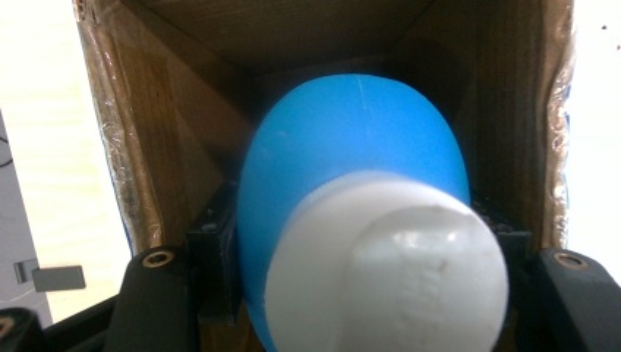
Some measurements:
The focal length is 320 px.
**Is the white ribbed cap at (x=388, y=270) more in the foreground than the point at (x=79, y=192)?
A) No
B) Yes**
B)

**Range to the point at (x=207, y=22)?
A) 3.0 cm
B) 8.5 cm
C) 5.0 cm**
B)

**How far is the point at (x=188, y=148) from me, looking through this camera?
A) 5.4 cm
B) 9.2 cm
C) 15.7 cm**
B)

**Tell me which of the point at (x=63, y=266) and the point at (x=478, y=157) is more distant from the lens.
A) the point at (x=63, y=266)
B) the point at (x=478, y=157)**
A)

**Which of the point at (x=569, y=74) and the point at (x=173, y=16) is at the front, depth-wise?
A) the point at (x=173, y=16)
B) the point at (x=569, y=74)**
B)

